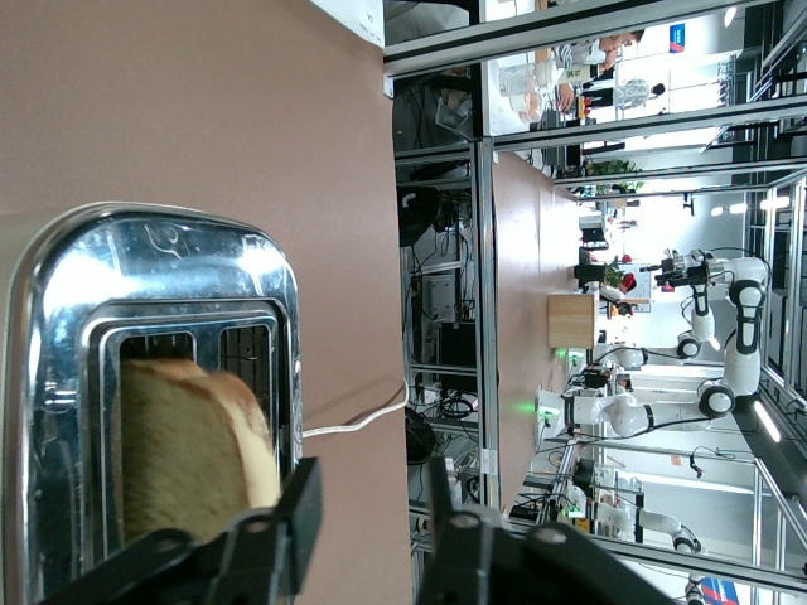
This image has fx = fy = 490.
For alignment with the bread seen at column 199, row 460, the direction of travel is left.
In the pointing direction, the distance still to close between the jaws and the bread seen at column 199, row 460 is twenty-nine millimetres.
